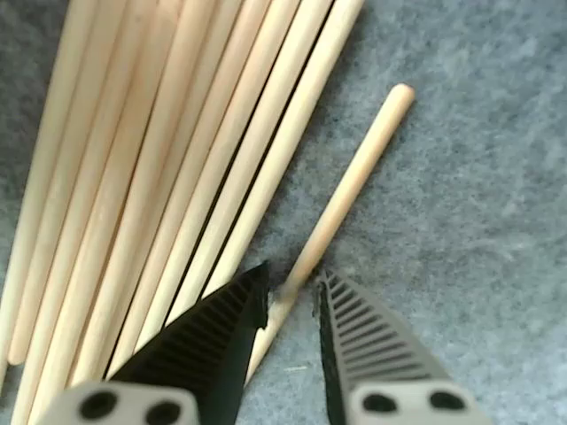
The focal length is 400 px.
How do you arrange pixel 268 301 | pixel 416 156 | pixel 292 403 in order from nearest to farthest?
pixel 416 156
pixel 268 301
pixel 292 403

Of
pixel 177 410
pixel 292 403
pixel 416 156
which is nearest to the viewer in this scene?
pixel 177 410

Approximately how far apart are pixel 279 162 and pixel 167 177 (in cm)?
2.9

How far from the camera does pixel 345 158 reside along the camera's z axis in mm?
104

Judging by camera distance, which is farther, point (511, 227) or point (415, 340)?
point (511, 227)

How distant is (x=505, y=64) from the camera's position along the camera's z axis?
0.093 m

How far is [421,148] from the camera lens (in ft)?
0.336

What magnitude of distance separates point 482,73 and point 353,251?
2.20 inches

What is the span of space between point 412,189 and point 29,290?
0.115m

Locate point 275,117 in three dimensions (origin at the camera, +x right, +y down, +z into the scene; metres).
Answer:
(-0.002, -0.023, 0.095)

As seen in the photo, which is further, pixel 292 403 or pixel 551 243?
pixel 292 403

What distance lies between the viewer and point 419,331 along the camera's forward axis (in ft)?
0.421

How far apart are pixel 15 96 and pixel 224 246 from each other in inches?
2.55

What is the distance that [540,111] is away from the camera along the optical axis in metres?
0.098

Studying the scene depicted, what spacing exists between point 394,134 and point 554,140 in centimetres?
4.0

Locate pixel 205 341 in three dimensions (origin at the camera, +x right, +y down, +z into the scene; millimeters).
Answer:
(-18, 30, 93)

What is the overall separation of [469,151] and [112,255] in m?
0.099

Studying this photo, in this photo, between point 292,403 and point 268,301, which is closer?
point 268,301

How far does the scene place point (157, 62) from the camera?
3.51 inches

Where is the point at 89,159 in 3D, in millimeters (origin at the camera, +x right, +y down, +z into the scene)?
(-49, -13, 101)

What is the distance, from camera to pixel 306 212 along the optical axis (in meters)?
0.112

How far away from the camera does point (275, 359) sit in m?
0.137

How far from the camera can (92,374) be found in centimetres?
13.5
